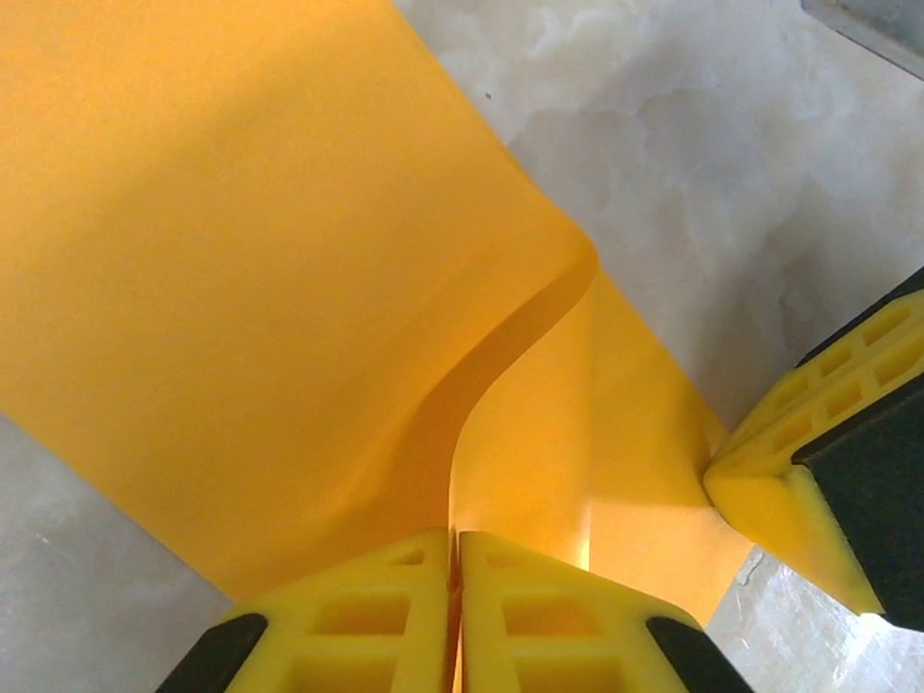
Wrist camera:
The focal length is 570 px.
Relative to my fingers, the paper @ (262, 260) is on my left.
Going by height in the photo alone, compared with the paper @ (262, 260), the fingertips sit lower.
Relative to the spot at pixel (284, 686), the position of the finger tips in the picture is higher.
